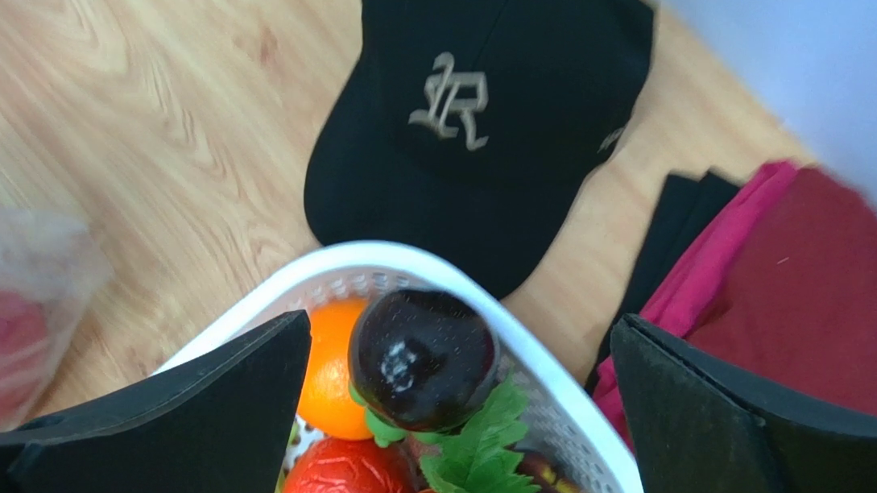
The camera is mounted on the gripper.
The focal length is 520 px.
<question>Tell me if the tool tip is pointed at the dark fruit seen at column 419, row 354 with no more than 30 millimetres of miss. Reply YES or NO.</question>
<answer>NO</answer>
